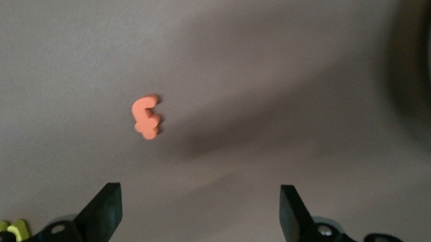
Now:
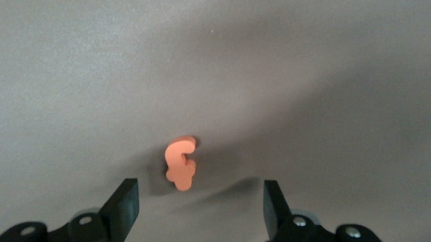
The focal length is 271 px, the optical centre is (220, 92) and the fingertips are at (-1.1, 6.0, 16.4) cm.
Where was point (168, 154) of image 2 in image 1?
[134, 109]
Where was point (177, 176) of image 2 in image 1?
[143, 127]
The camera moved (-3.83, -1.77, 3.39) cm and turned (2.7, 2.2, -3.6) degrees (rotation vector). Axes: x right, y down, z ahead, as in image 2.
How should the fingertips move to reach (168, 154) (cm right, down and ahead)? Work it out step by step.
Match in image 1: (134, 109)
Lens distortion: small
With the camera's turn undone = (134, 109) rotated by (-2.7, -2.2, 3.6) degrees = (121, 116)
Shift in x = 121 - 168 = -47 px
Pixels from centre = 121 - 220 = -99 px
Depth = (focal length * move right - pixels from centre * move ahead) / shift = (271 * (-3.83) - (-99) * 3.39) / (-47) = (-1037.93 - (-335.61)) / (-47) = -702.32 / (-47) = 14.9 cm
Right of the camera = (x - centre x) * depth / focal length = (168 - 220) * 14.9 / 271 = -2.9 cm
Down from the camera = (y - centre y) * depth / focal length = (154 - 92) * 14.9 / 271 = 3.4 cm
Offset = (right, down, depth) - fingertips = (-2.9, 3.4, 14.9) - (-1.1, 6.0, 16.4) = (-1.8, -2.6, -1.5) cm
Would closing now pinch that exact spot? no
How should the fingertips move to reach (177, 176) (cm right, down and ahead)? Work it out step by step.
Match in image 1: (143, 127)
Lens distortion: small
With the camera's turn undone = (143, 127) rotated by (-2.7, -2.2, 3.6) degrees = (129, 135)
Shift in x = 129 - 177 = -48 px
Pixels from centre = 129 - 220 = -91 px
Depth = (focal length * move right - pixels from centre * move ahead) / shift = (271 * (-3.83) - (-91) * 3.39) / (-48) = (-1037.93 - (-308.49)) / (-48) = -729.44 / (-48) = 15.2 cm
Right of the camera = (x - centre x) * depth / focal length = (177 - 220) * 15.2 / 271 = -2.4 cm
Down from the camera = (y - centre y) * depth / focal length = (176 - 92) * 15.2 / 271 = 4.7 cm
Offset = (right, down, depth) - fingertips = (-2.4, 4.7, 15.2) - (-1.1, 6.0, 16.4) = (-1.3, -1.3, -1.2) cm
Would closing now pinch that exact spot? maybe
